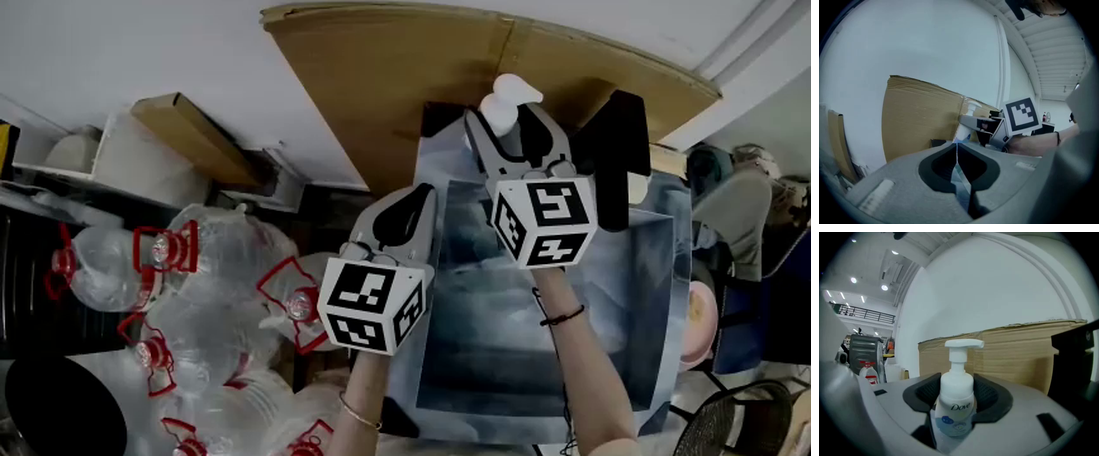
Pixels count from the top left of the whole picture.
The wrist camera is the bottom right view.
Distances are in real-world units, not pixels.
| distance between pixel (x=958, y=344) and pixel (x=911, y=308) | 0.915 metres |
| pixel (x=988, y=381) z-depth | 0.062 metres |
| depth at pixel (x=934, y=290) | 0.368 metres |
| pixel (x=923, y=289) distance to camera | 0.528 metres |
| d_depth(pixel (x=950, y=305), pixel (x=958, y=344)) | 0.179 metres |
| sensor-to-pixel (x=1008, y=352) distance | 0.103 metres |
